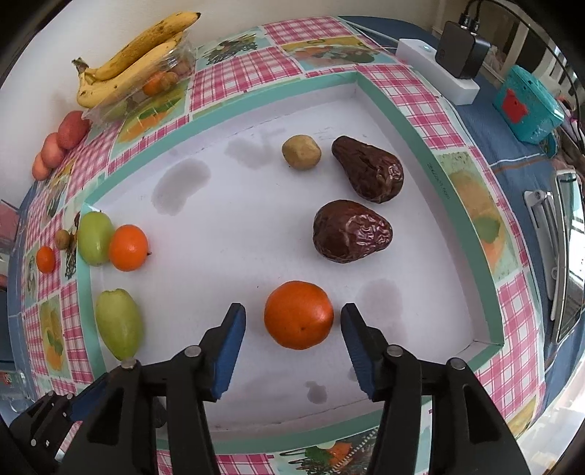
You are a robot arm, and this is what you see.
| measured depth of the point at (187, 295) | 14.2 centimetres. |
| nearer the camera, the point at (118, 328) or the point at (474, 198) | The point at (118, 328). |
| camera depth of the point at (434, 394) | 6.0 centimetres. |
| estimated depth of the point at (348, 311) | 10.5 centimetres. |
